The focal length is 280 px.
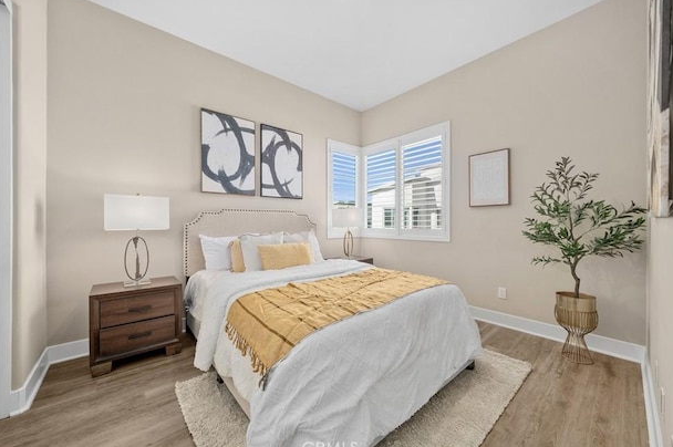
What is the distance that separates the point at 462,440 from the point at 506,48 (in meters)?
3.75

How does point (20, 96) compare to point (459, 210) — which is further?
point (459, 210)

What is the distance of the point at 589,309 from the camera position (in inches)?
91.9

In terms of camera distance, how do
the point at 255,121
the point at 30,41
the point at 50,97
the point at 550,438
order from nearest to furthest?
the point at 550,438 → the point at 30,41 → the point at 50,97 → the point at 255,121

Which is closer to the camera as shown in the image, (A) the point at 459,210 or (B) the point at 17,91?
(B) the point at 17,91

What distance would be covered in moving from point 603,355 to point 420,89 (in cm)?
363

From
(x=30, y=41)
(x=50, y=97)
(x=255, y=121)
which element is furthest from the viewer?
(x=255, y=121)

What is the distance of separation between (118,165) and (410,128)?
142 inches

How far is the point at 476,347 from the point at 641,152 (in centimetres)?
218

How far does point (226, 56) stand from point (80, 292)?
2.91m

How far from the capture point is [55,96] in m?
2.30

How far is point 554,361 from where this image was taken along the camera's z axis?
7.88 ft

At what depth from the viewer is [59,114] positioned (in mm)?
2322

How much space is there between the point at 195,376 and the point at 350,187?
3.43 metres

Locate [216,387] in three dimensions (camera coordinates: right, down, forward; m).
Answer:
(-0.85, 1.16, 1.96)

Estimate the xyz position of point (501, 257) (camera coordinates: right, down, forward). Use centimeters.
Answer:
(188, 38, 320)

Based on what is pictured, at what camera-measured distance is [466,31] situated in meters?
2.89

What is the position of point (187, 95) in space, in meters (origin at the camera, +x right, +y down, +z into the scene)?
(-1.63, -1.40, 3.01)

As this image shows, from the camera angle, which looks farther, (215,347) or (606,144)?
(606,144)

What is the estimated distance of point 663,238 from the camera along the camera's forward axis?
1.42 meters

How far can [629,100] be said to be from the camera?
95.9 inches

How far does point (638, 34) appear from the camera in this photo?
239 centimetres

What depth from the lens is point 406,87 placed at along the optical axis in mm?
4052
